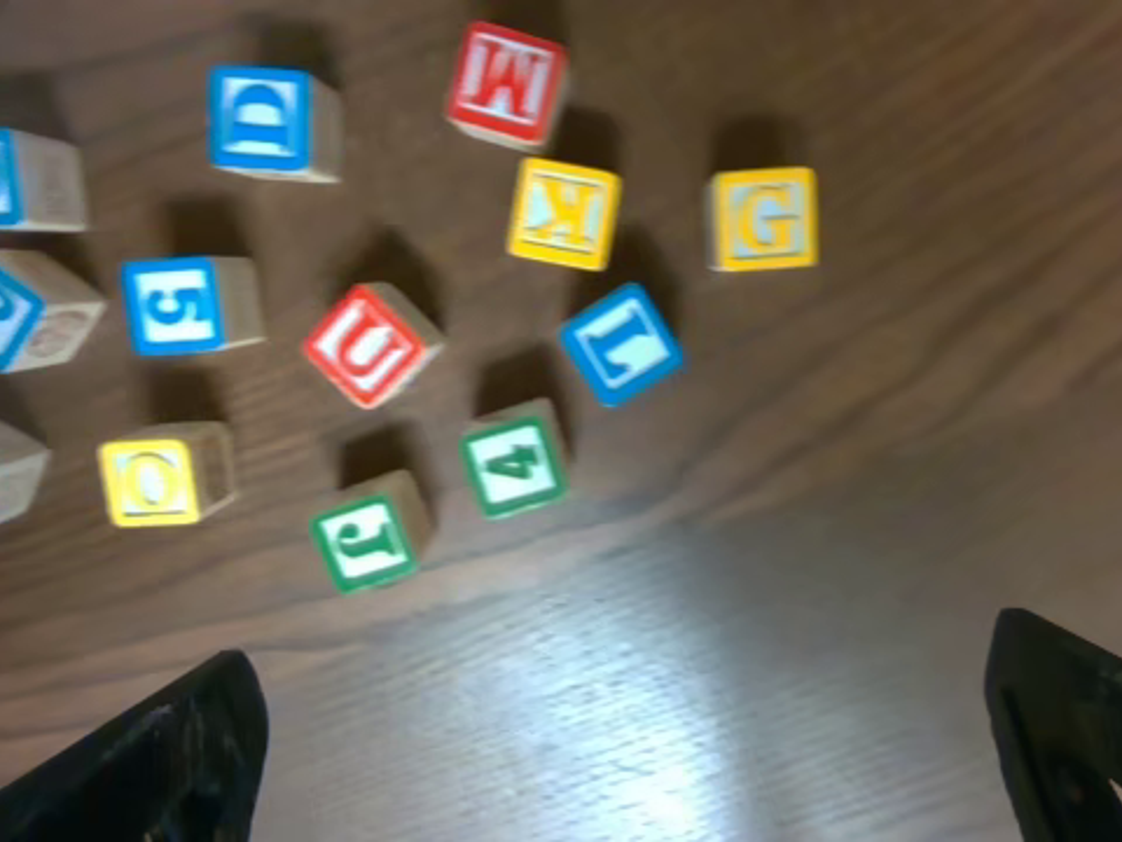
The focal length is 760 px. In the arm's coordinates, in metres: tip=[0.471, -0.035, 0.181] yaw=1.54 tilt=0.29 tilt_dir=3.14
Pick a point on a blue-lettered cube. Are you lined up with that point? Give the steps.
Blue-lettered cube: pixel (3, 176)
Going straight down, the gripper lands at: (607, 440)
Gap right in the image ≈ -0.191 m
Gap up in the image ≈ 0.089 m
Image right, in the arm's axes = (cos(yaw), sin(yaw)) = (cos(1.54), sin(1.54)) = (0.031, 1.000)
Image up, in the arm's axes = (-sin(yaw), cos(yaw)) = (-1.000, 0.031)
Move = gap right × image right + gap up × image up = -0.191 × (0.031, 1.000) + 0.089 × (-1.000, 0.031) = (-0.095, -0.188) m
Goal = tip + move = (0.471, -0.035) + (-0.095, -0.188) = (0.376, -0.223) m
Length of the move = √((-0.095)² + (-0.188)²) = 0.211 m
Lined up (within 0.02 m)? 0.211 ≥ 0.02, so no
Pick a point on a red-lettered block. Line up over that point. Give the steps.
Red-lettered block: pixel (377, 340)
Going straight down, the gripper lands at: (607, 440)
Gap right in the image ≈ -0.074 m
Gap up in the image ≈ 0.038 m
Image right, in the arm's axes = (cos(yaw), sin(yaw)) = (cos(1.54), sin(1.54)) = (0.031, 1.000)
Image up, in the arm's axes = (-sin(yaw), cos(yaw)) = (-1.000, 0.031)
Move = gap right × image right + gap up × image up = -0.074 × (0.031, 1.000) + 0.038 × (-1.000, 0.031) = (-0.040, -0.073) m
Goal = tip + move = (0.471, -0.035) + (-0.040, -0.073) = (0.431, -0.108) m
Length of the move = √((-0.040)² + (-0.073)²) = 0.083 m
Already lined up (within 0.02 m)? 0.083 ≥ 0.02, so no
